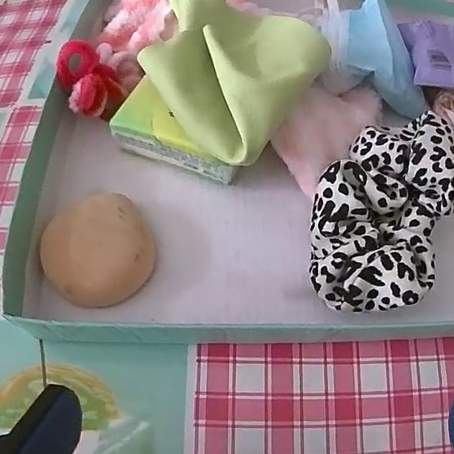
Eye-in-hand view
If a horizontal line sweeps down the photo from its top edge, which would it touch first, the pale blue face mask at 373,51 or the black-and-white leopard-print fabric scrunchie at 380,224? the pale blue face mask
Turning the picture a quarter turn clockwise, is the round tan sponge puff at 99,250 then below or above the black-and-white leopard-print fabric scrunchie at 380,224? above
Would a gripper nudging the pale blue face mask at 373,51 straight to the image's closest side edge push it left or right? right
In a horizontally flipped copy of this photo, which side of the pale blue face mask at 373,51 would the round tan sponge puff at 99,250 be on: left or right? right
